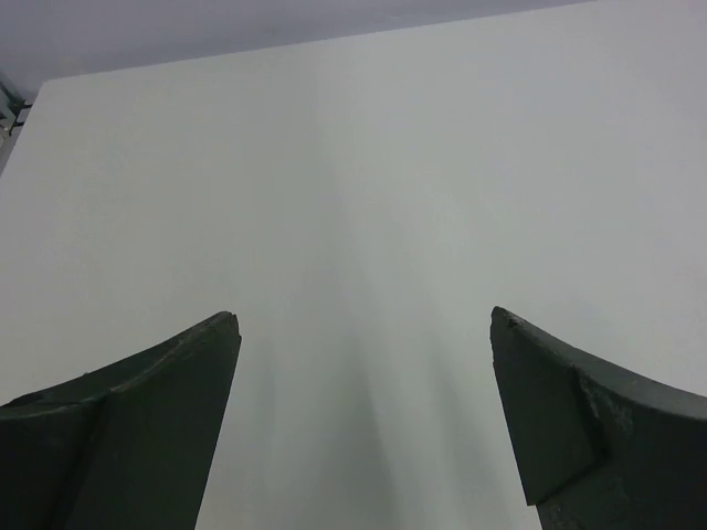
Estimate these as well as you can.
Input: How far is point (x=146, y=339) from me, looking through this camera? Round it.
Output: 26 centimeters
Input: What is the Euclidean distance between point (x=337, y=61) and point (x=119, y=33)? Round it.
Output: 22 centimeters
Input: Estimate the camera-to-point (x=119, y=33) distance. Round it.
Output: 43 centimeters
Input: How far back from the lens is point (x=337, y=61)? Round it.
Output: 42 centimeters
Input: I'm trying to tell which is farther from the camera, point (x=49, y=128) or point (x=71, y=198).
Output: point (x=49, y=128)
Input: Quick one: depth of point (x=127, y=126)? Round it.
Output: 39 centimeters
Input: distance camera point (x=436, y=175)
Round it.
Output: 32 centimeters
